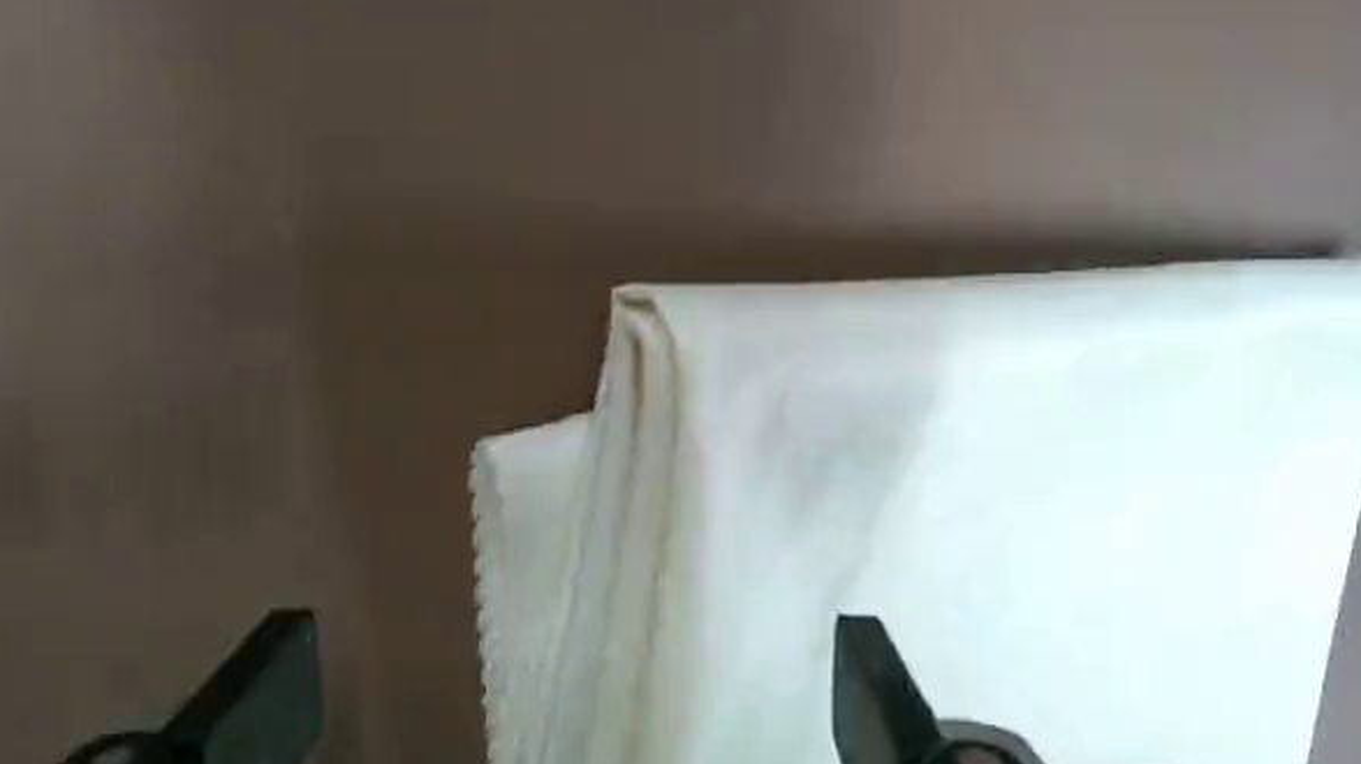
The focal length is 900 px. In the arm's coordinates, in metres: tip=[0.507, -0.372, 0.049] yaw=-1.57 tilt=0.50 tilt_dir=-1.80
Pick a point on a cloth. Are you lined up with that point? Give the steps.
Cloth: pixel (1084, 482)
Spot straight below the gripper: (512, 549)
Gap right in the image ≈ 0.162 m
Gap up in the image ≈ -0.012 m (as if seen from straight overhead; perspective puts the point's pixel above the landing spot)
Image right, in the arm's axes = (cos(yaw), sin(yaw)) = (cos(-1.57), sin(-1.57)) = (0.001, -1.000)
Image up, in the arm's axes = (-sin(yaw), cos(yaw)) = (1.000, 0.001)
Move = gap right · image right + gap up · image up = 0.162 · (0.001, -1.000) + (-0.012) · (1.000, 0.001) = (-0.012, -0.162) m
Target = tip + move = (0.507, -0.372) + (-0.012, -0.162) = (0.495, -0.534) m
Length of the move = √((-0.012)² + (-0.162)²) = 0.162 m
Lined up (within 0.02 m)? 0.162 ≥ 0.02, so no
